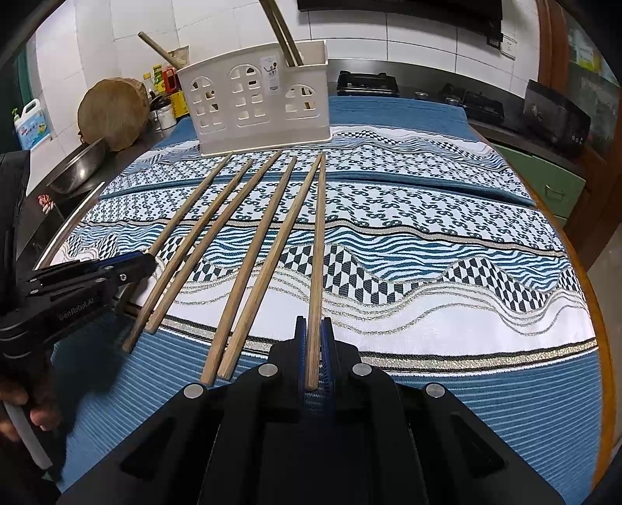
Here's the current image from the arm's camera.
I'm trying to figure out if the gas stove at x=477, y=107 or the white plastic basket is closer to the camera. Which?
The white plastic basket is nearer.

